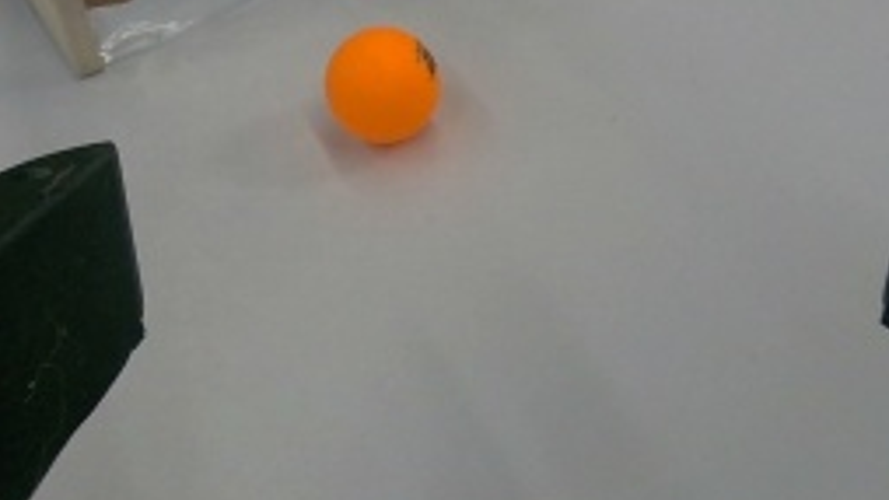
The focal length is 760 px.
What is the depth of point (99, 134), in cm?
28.2
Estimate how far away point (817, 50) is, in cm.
30.6
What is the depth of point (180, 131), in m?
0.282
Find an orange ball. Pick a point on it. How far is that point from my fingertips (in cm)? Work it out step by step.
Where the fingertips would meet: at (517, 225), depth ≈ 11.2 cm
Orange ball: at (383, 85), depth ≈ 25.4 cm
Ahead = object depth − fingertip depth = 25.4 − 11.2 = 14.2 cm
Right of the fingertips ≈ -3.3 cm
Down from the fingertips ≈ -3.8 cm
Total distance = √(ahead² + right² + down²) = √(14.2² + (-3.3)² + (-3.8)²) = 15.1 cm
